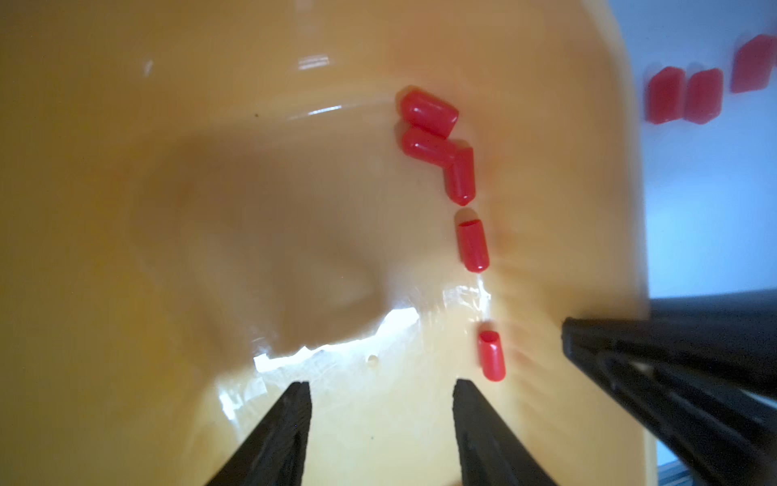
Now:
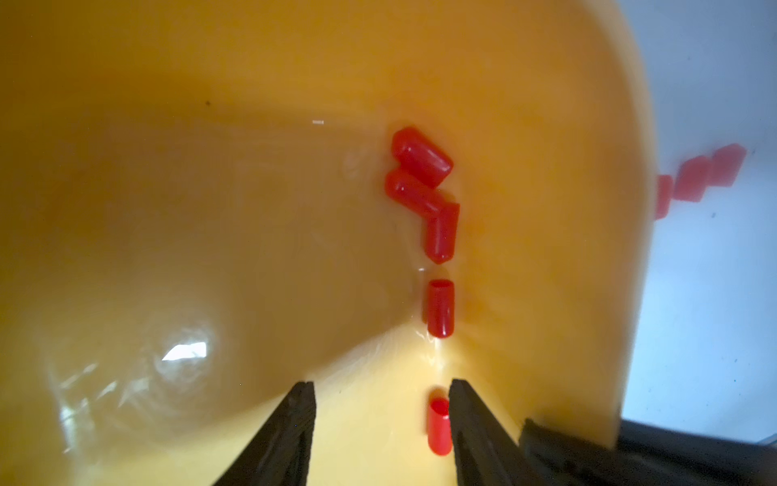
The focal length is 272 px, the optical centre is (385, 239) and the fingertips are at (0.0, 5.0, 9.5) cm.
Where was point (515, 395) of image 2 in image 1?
[554, 305]
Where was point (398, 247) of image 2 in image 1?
[424, 201]
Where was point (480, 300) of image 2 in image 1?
[508, 230]
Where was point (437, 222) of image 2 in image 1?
[455, 167]
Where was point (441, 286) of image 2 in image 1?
[469, 225]
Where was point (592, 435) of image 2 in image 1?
[626, 314]
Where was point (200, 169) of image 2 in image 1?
[262, 169]
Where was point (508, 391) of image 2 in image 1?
[548, 303]
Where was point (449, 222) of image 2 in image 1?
[466, 166]
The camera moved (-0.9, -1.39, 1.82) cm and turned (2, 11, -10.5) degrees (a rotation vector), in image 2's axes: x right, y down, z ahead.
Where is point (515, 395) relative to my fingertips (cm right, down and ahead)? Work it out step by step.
Match in image 1: (554, 305)
Lens distortion: small, but non-square pixels can throw off triangulation
Estimated depth ≈ 9.9 cm
Right of the camera ≈ 4.7 cm
Down from the camera ≈ 5.3 cm
Offset = (right, down, depth) − fingertips = (4.7, 5.3, 9.9) − (0.0, 5.0, 9.5) = (4.7, 0.3, 0.4) cm
Would the fingertips close on that exact spot? maybe
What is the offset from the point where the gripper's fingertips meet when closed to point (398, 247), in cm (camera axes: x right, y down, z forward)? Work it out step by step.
Match in image 1: (424, 201)
Lens distortion: small, but non-square pixels can throw off triangulation
Estimated depth ≈ 11.1 cm
Right of the camera = (x − centre x) × depth ÷ focal length = (398 − 385) × 11.1 ÷ 272 = 0.5 cm
Down from the camera = (y − centre y) × depth ÷ focal length = (247 − 239) × 11.1 ÷ 272 = 0.3 cm
Offset = (right, down, depth) − fingertips = (0.5, 0.3, 11.1) − (0.0, 5.0, 9.5) = (0.5, -4.7, 1.6) cm
Would the fingertips close on that exact spot? no
